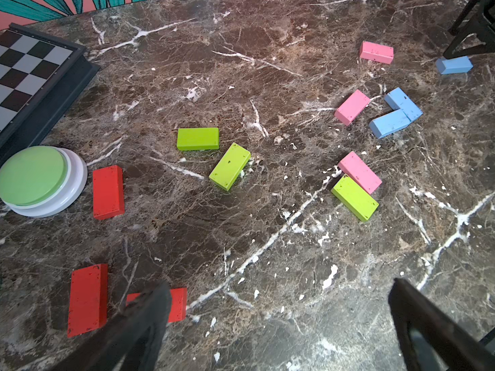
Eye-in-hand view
### If you had to point to where the red blocks is, would you point right or left of centre?
left

### Compared with panning left, does panning the camera right carry more or less chance of the red blocks blocking the middle of the view?
less

